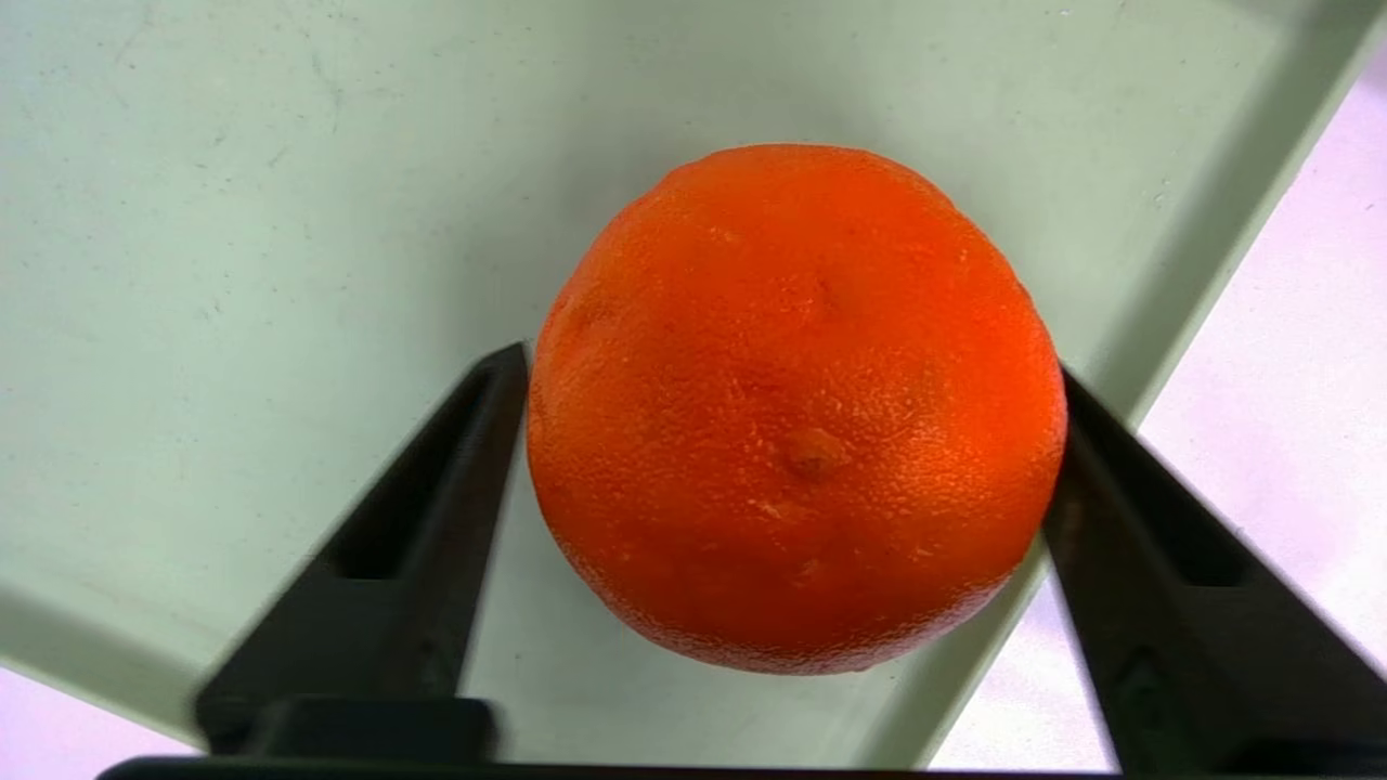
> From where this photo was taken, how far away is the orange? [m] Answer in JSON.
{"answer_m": 0.07}
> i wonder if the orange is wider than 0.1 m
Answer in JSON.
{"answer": false}
